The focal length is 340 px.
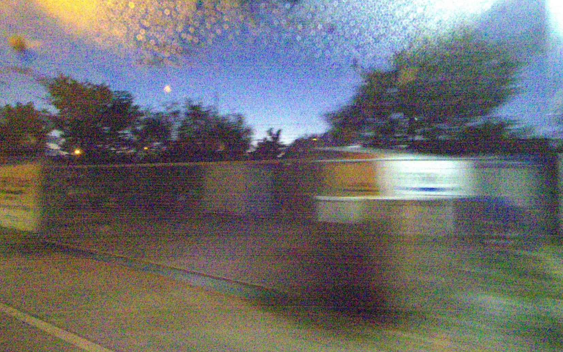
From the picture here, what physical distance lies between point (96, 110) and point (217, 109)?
31.3 ft

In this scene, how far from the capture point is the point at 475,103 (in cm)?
1509

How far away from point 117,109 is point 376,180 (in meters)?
25.3

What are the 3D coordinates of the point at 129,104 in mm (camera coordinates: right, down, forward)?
(-12820, -5756, 28027)

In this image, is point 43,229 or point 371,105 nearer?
point 43,229

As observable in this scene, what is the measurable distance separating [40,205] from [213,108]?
17.3m

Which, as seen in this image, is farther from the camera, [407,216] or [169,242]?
[169,242]

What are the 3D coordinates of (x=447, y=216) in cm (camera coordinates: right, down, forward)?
(199, 47, 407)

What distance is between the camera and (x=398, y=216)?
146 inches

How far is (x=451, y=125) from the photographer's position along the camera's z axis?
1545 centimetres

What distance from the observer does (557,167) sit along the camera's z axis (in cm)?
1240

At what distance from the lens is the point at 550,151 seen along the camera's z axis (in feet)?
42.9

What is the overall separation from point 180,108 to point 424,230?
81.6ft

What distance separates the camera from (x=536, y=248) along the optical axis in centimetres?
771

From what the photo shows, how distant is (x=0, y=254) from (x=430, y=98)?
14.7m

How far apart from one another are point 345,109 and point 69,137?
22182 mm

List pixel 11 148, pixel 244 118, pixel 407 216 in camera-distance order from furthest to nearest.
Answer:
pixel 11 148
pixel 244 118
pixel 407 216

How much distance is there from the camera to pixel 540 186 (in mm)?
9066

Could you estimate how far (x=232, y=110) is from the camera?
2084 cm

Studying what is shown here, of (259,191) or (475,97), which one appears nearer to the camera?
(475,97)

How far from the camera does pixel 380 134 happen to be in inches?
643

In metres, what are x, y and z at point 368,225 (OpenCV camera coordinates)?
(1.10, 0.60, 4.28)

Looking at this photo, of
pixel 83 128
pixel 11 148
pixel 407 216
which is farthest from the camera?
pixel 11 148
